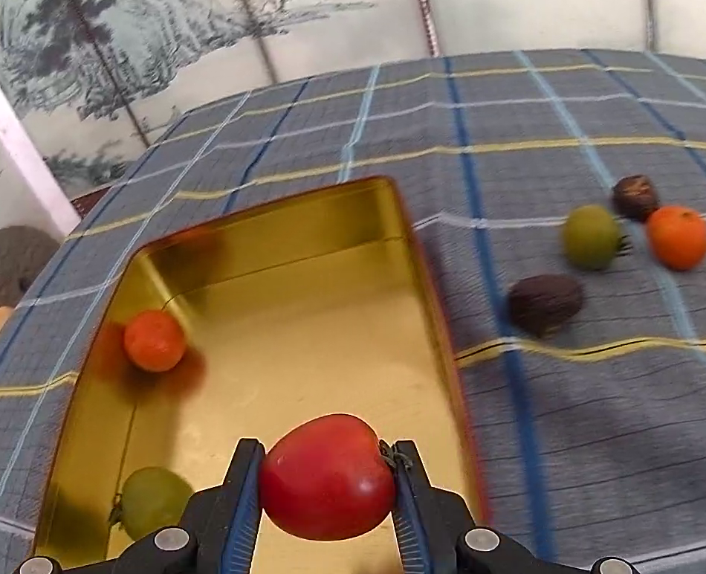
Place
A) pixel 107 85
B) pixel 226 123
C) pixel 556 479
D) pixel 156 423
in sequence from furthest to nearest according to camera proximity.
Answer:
pixel 107 85, pixel 226 123, pixel 156 423, pixel 556 479

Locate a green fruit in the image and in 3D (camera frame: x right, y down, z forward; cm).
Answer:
(153, 501), at (-8.2, 8.8, 16.1)

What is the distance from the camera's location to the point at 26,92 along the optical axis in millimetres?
1190

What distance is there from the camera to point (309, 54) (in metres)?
1.047

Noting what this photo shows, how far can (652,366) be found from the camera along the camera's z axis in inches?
7.12

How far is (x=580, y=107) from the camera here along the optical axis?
1.287ft

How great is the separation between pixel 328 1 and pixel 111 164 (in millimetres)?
962

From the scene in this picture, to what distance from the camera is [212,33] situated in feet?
3.529

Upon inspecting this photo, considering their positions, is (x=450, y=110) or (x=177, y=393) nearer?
(x=177, y=393)

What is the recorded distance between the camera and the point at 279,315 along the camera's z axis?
0.269 metres

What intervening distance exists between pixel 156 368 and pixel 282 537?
127mm

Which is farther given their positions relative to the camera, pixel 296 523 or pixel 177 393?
pixel 177 393

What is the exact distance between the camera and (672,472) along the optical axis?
143 mm

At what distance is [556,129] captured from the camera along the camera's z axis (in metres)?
0.366

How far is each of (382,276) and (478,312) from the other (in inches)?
2.58

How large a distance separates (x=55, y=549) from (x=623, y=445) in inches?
9.65

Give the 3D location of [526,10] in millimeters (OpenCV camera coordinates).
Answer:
(362, -575, 770)

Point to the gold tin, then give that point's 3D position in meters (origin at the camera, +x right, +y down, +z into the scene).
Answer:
(293, 247), at (-0.038, -0.026, 0.294)

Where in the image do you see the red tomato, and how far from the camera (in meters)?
(328, 479), 0.092 meters

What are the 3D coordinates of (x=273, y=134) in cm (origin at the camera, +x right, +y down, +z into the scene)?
(-8.8, -17.5, 49.5)
